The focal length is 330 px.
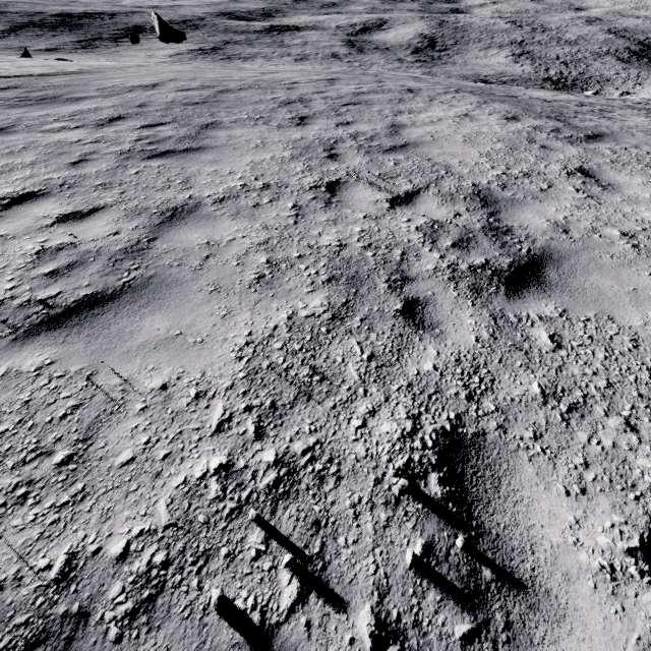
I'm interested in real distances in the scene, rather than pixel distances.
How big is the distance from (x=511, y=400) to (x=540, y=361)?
473 millimetres

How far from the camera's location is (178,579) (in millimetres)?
1484

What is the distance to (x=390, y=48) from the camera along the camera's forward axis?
67250 mm

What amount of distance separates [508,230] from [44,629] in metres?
4.85

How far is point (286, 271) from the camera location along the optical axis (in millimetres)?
3221

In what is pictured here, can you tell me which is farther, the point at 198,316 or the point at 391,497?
the point at 198,316

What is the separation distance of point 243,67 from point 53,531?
2108 centimetres

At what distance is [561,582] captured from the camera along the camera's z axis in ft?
4.88

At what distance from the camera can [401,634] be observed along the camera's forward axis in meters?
1.36

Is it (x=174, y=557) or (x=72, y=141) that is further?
(x=72, y=141)

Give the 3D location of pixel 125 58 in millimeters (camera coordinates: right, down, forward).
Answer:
(-30530, -40785, 49719)

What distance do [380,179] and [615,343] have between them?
12.1 feet

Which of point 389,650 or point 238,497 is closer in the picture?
point 389,650

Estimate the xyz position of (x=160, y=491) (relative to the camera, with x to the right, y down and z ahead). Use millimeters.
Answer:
(-887, 893, 1747)

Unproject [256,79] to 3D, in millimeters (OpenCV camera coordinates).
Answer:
(-2528, -9044, 11984)

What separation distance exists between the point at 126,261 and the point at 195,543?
2765mm

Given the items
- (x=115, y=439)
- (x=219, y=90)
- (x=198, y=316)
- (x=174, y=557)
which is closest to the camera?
(x=174, y=557)

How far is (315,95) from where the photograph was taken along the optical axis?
9.94 metres

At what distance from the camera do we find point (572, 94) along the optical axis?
19969mm

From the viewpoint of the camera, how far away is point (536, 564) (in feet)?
5.04

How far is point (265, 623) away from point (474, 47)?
96.6 meters

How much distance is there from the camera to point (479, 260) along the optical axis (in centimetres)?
341

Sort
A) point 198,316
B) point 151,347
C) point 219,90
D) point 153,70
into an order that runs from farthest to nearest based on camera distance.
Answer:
point 153,70, point 219,90, point 198,316, point 151,347
